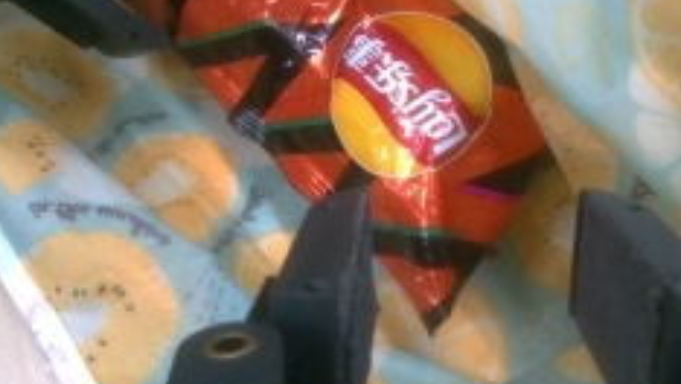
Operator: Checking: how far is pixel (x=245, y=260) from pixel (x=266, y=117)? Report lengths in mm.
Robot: 47 mm
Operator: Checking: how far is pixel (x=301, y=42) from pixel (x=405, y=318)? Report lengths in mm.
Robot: 84 mm
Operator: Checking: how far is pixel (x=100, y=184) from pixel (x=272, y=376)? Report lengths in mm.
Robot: 134 mm
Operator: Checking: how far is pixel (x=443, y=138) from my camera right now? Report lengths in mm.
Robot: 159 mm
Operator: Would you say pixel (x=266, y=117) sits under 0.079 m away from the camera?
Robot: No
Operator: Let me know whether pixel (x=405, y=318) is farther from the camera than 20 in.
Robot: No
